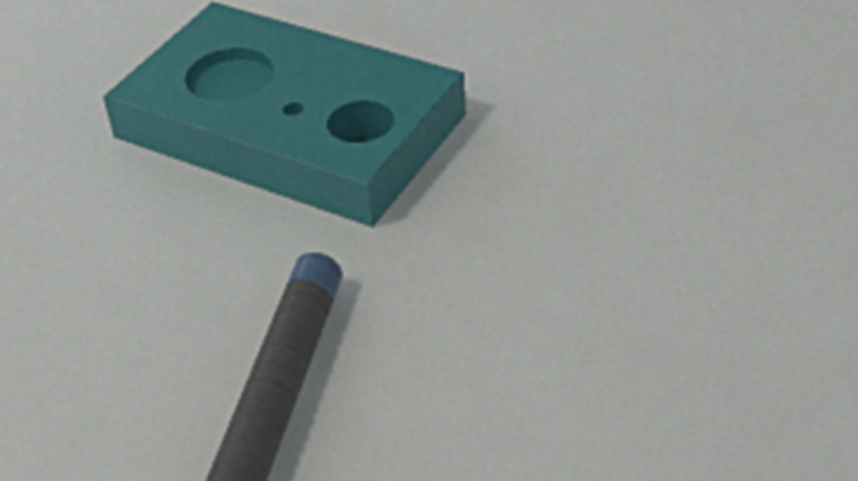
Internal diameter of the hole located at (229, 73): 2.8 centimeters
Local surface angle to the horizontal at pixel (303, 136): 0°
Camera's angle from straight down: 46°
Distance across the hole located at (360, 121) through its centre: 2.1 centimeters
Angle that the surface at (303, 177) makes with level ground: 89°
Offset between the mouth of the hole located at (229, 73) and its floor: 0.5 centimeters
